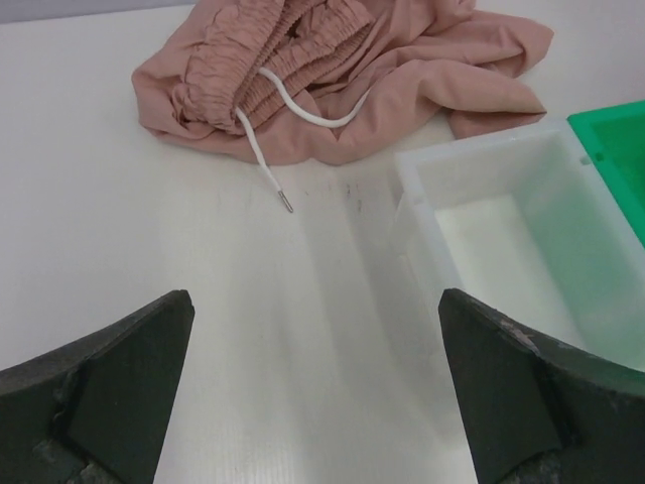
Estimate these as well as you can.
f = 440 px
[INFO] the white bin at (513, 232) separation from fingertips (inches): 9.5
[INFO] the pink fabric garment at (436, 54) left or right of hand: right
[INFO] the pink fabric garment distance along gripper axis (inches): 10.3
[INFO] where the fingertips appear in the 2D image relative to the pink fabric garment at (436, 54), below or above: below
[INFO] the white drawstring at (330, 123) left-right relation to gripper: right
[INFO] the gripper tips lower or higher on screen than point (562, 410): higher
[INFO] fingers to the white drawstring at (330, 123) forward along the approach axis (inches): 7.6
